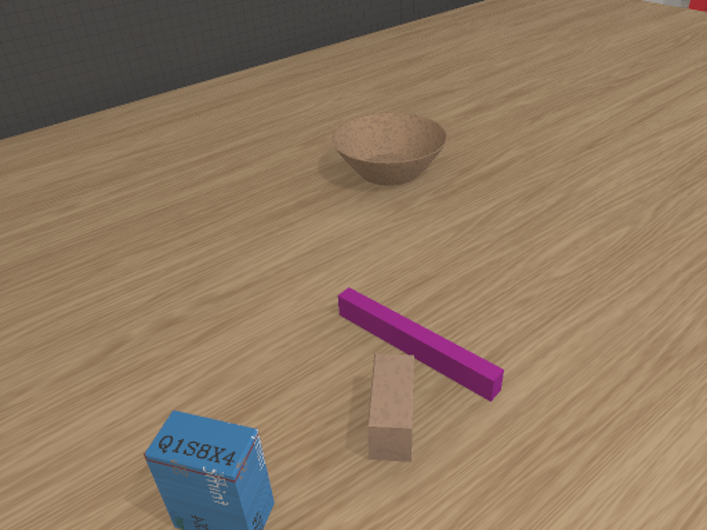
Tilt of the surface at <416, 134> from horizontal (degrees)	55°
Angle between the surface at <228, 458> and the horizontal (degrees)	0°
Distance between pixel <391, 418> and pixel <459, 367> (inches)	3 in
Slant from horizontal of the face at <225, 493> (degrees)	90°
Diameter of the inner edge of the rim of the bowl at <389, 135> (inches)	4 in
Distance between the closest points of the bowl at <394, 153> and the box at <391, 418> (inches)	9 in
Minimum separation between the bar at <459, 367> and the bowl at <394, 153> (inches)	6 in
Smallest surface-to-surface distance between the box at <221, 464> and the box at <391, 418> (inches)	2 in
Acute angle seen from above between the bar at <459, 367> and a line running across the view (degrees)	42°
